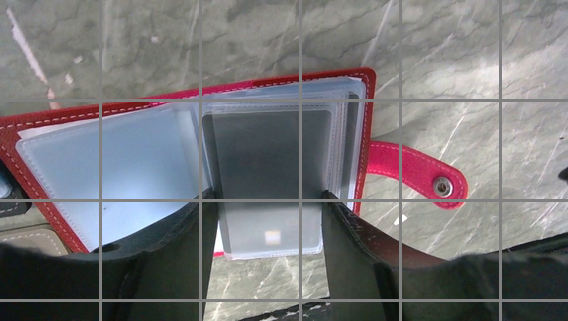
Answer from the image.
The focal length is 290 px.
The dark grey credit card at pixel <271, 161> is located 25 mm from the end effector's fingertips.
